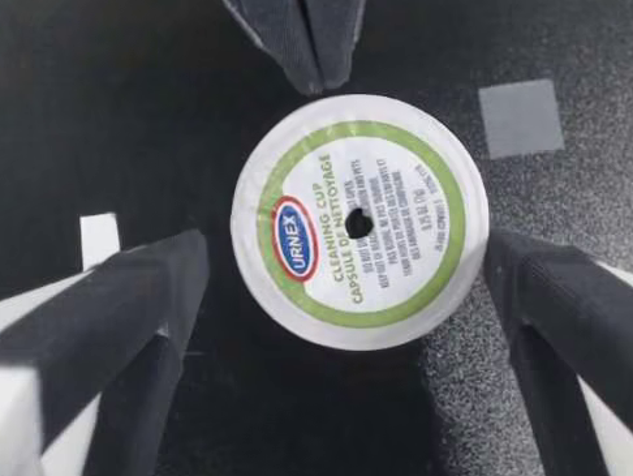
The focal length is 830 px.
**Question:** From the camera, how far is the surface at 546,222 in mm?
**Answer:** Roughly 197 mm from the viewpoint.

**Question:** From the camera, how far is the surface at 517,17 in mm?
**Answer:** Roughly 207 mm from the viewpoint.

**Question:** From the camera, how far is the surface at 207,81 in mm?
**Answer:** Roughly 206 mm from the viewpoint.

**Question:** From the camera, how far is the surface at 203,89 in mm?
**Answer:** Roughly 206 mm from the viewpoint.

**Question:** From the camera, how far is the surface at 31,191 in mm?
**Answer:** Roughly 207 mm from the viewpoint.

